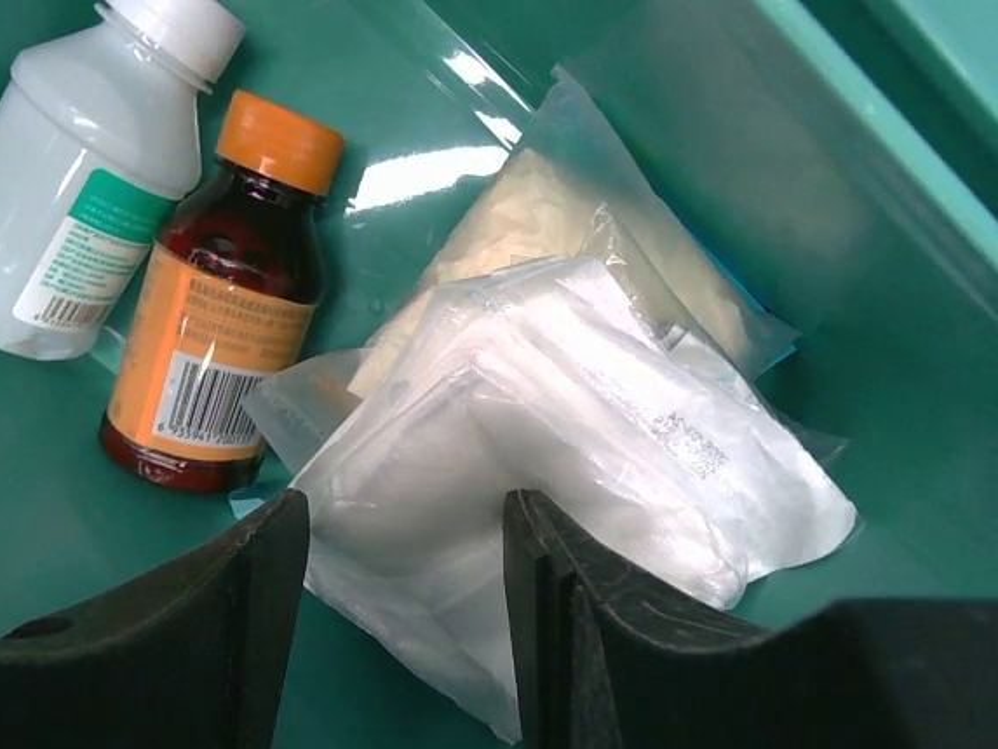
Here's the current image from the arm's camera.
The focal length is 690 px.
Which sideways direction is away from the orange-capped bottle seen at (234,286) for the gripper, left or right?
right
In the picture, does the white bottle seen at (86,157) sit to the left or to the right of the jaws of the gripper?
left
vertically in the picture, does the white bottle seen at (86,157) go down or up to reach the orange-capped bottle seen at (234,286)?
down
